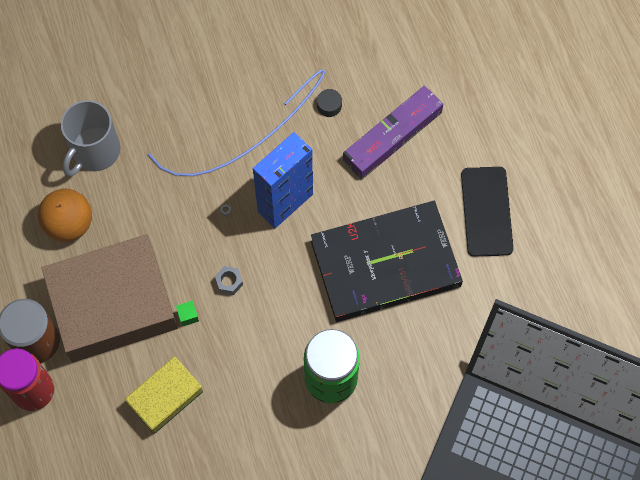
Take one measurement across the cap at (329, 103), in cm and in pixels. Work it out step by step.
Physical size ~ 4.6 cm
Edges: (329, 89), (329, 116)
Size in pixels = 116 - 89 = 27 px
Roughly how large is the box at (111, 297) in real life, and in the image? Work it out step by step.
Physical size ~ 16.9 cm
Edges: (55, 315), (162, 281)
Size in pixels = sqrt((162 - 55)**2 + (315 - 281)**2) = 112 px
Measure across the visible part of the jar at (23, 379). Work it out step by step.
Physical size ~ 6.4 cm
Edges: (7, 394), (40, 364)
Size in pixels = sqrt((40 - 7)**2 + (394 - 364)**2) = 45 px
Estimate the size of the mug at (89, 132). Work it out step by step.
Physical size ~ 11.6 cm
Edges: (88, 100), (92, 170)
Size in pixels = sqrt((92 - 88)**2 + (170 - 100)**2) = 70 px
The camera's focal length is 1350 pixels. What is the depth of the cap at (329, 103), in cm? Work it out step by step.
Distance from the camera = focal length * physical size / size in pixels = 1350 * 4.6 / 27 = 230.0 cm
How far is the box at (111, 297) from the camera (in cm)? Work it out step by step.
Distance from the camera = focal length * physical size / size in pixels = 1350 * 16.9 / 112 = 203.7 cm
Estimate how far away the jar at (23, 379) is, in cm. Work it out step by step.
Distance from the camera = focal length * physical size / size in pixels = 1350 * 6.4 / 45 = 192.0 cm
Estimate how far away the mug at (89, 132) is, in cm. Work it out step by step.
Distance from the camera = focal length * physical size / size in pixels = 1350 * 11.6 / 70 = 223.7 cm
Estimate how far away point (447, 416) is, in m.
2.05
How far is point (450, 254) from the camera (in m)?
2.12
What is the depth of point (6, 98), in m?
2.25
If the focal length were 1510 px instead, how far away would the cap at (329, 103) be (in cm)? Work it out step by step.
Distance from the camera = focal length * physical size / size in pixels = 1510 * 4.6 / 27 = 257.3 cm
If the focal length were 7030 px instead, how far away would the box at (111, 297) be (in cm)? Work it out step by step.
Distance from the camera = focal length * physical size / size in pixels = 7030 * 16.9 / 112 = 1060.8 cm
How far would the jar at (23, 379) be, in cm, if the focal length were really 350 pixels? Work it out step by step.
Distance from the camera = focal length * physical size / size in pixels = 350 * 6.4 / 45 = 49.8 cm
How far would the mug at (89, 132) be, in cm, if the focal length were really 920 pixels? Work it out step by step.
Distance from the camera = focal length * physical size / size in pixels = 920 * 11.6 / 70 = 152.5 cm
